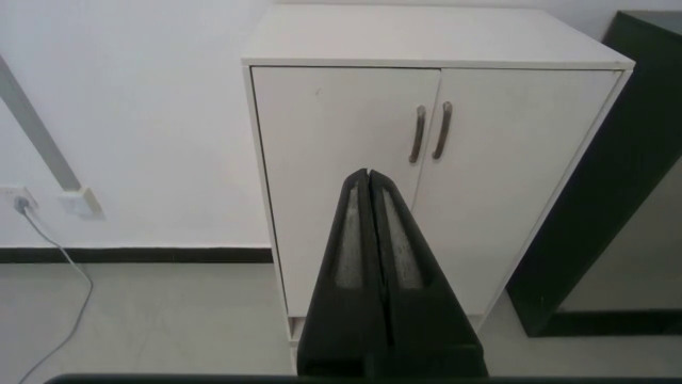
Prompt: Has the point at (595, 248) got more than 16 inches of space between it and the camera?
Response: Yes.

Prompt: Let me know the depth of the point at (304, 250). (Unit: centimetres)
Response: 60.0

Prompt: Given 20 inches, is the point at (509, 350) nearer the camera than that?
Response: No.

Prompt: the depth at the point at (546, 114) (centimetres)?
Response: 44.6

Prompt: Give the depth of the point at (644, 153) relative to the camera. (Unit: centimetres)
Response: 54.4

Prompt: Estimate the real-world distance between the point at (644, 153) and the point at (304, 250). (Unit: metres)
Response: 0.562

